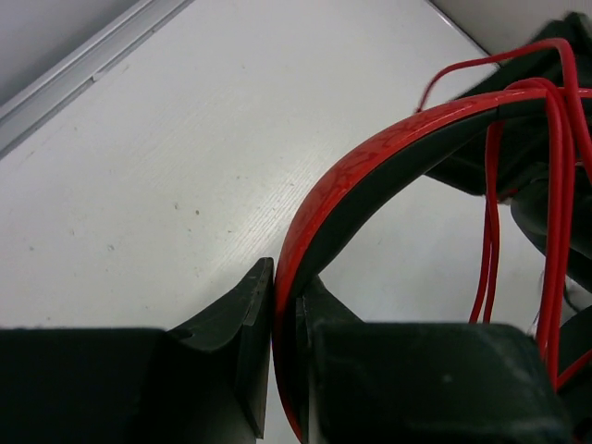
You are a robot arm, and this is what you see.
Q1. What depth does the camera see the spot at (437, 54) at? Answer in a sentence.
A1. The distance from the camera to the spot at (437, 54) is 59.8 centimeters.

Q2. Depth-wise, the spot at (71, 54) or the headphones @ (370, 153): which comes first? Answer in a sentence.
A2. When the spot at (71, 54) and the headphones @ (370, 153) are compared by distance to the camera, the closer is the headphones @ (370, 153).

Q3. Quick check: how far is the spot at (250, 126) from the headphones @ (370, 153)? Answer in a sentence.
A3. The straight-line distance between the spot at (250, 126) and the headphones @ (370, 153) is 41.2 centimeters.

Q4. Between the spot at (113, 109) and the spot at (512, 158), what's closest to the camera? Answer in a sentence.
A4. Checking the spot at (113, 109) against the spot at (512, 158), the one with less depth is the spot at (512, 158).

